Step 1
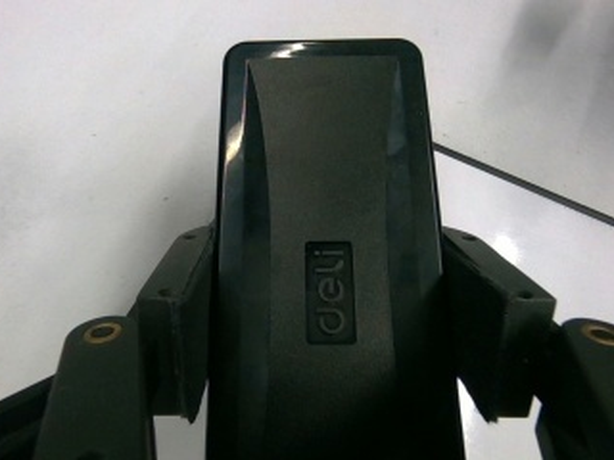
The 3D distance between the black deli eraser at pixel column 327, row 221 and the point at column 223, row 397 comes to 3.8 cm.
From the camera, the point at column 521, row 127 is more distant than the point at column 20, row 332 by 4.8 cm.
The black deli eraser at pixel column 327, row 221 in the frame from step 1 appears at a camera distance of 8.3 cm.
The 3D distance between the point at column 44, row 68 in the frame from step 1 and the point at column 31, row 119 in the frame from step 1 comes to 2.8 cm.
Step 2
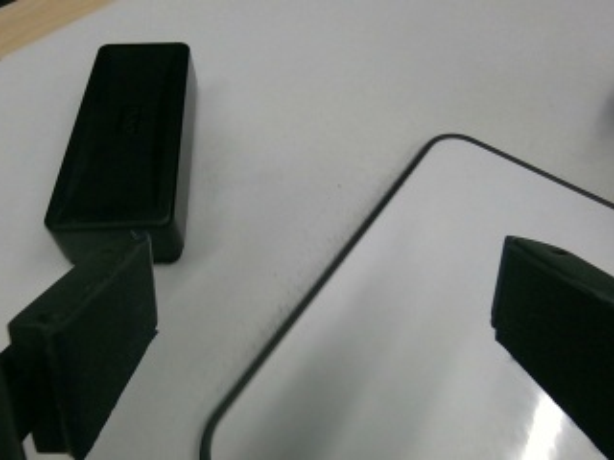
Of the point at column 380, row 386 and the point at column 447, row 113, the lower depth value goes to the point at column 380, row 386.
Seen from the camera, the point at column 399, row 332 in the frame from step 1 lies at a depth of 7.8 cm.
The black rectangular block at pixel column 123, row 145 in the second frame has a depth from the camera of 17.9 cm.
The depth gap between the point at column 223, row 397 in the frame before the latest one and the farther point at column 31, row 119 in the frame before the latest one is 10.0 cm.
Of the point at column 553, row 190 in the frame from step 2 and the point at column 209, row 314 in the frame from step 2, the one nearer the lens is the point at column 209, row 314 in the frame from step 2.
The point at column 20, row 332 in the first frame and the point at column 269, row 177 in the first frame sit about 12.1 cm from each other.
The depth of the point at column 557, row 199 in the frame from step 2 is 21.4 cm.
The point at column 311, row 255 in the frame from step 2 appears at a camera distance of 18.9 cm.
